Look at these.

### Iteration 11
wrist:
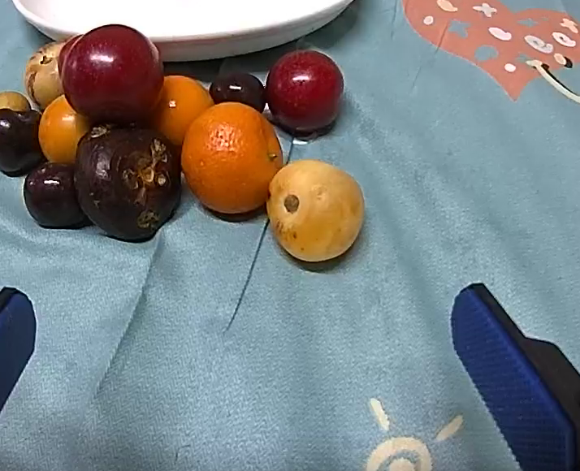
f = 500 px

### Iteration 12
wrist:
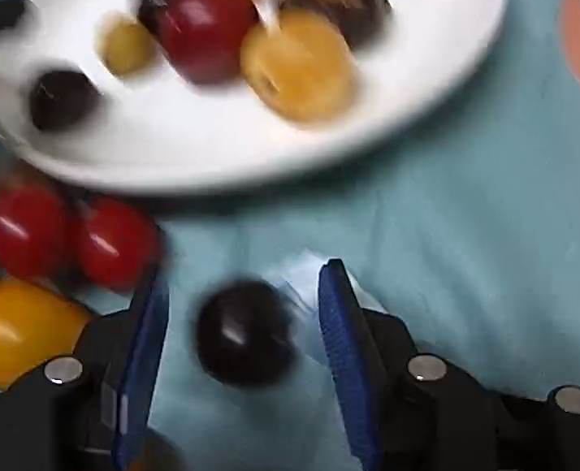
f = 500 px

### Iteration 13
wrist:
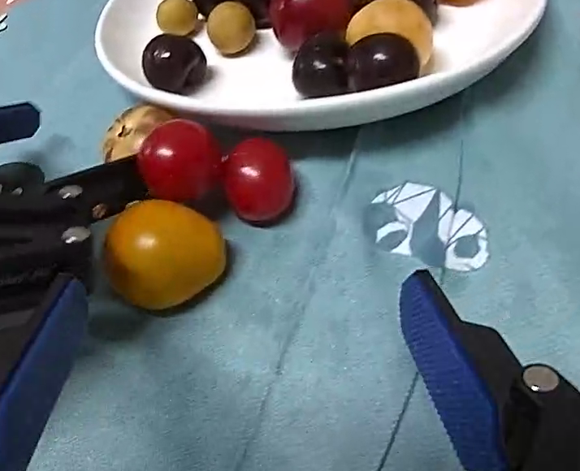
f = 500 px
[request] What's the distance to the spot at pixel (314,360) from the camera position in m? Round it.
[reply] Approx. 0.15 meters
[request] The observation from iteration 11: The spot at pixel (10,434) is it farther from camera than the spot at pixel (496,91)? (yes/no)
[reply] No
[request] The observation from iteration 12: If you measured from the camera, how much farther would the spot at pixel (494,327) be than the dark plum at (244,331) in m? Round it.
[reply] Approx. 0.03 meters
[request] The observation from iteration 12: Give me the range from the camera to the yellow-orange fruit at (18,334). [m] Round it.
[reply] Approx. 0.13 meters
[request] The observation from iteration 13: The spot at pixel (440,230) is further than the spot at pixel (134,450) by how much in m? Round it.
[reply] Approx. 0.03 meters
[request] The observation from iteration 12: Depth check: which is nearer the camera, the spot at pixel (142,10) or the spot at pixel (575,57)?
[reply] The spot at pixel (575,57)
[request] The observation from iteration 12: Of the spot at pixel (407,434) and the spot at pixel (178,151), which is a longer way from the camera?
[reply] The spot at pixel (178,151)
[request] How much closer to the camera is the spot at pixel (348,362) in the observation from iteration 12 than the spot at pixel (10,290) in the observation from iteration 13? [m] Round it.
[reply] 0.03 meters
